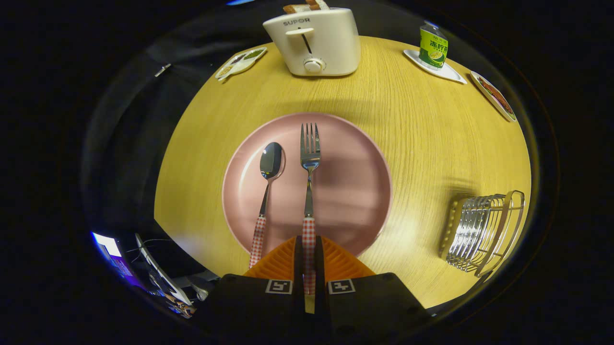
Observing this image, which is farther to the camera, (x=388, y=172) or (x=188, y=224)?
(x=188, y=224)

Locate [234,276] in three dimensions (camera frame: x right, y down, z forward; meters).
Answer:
(-0.042, 0.062, 0.062)

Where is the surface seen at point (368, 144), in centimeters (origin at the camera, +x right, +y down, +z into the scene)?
(6.3, -4.3, 16.0)

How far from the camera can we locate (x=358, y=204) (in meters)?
0.164

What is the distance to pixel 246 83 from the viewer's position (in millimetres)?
280

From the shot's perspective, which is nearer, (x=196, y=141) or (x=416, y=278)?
(x=416, y=278)

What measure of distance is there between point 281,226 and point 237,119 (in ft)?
0.748

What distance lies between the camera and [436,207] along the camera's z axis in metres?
0.142

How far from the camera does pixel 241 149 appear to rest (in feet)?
0.616

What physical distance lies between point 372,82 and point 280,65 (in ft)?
0.734

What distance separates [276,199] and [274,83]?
0.841 feet

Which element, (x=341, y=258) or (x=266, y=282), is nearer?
(x=266, y=282)

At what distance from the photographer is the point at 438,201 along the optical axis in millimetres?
143

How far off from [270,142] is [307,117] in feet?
0.204

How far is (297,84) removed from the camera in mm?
234

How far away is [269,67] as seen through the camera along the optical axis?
27.9 centimetres

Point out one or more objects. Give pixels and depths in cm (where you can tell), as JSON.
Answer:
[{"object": "fork", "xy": [309, 182], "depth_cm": 17.3}, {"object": "white toaster", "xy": [314, 43]}, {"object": "wire cutlery holder", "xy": [482, 233]}, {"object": "pink plate", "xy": [354, 191], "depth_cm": 16.8}, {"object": "spoon", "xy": [266, 191], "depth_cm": 18.8}, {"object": "green can", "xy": [433, 47]}]

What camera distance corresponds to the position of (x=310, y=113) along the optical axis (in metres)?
0.177
